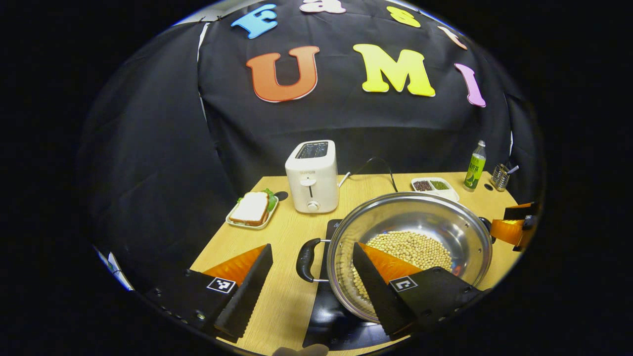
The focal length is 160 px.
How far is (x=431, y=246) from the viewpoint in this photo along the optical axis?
0.678ft

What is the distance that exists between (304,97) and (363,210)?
0.52m

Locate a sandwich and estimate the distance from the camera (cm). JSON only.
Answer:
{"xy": [252, 209], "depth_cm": 39.1}

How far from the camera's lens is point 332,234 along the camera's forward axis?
293mm

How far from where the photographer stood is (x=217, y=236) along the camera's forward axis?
1.139 feet

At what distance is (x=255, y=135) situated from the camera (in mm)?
608

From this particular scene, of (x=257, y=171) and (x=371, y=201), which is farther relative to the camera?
(x=257, y=171)

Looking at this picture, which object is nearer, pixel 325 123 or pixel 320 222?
pixel 320 222

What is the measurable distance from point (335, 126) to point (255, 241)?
1.688 ft

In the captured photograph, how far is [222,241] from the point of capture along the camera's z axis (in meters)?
0.33

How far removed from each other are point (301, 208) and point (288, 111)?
1.382ft

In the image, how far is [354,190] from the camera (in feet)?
1.65

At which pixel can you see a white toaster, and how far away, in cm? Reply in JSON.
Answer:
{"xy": [312, 175], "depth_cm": 35.3}

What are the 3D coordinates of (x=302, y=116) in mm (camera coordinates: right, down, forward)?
(-47, -281, 561)

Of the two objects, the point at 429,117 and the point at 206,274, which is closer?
the point at 206,274

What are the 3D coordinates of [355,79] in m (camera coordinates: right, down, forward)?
(0.153, -0.437, 0.471)

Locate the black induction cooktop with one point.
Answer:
(341, 324)

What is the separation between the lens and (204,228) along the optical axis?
0.57 meters

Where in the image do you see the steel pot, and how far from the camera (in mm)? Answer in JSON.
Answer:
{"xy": [420, 212], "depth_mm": 247}

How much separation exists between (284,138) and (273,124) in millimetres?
81

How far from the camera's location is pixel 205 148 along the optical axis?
1.882 ft
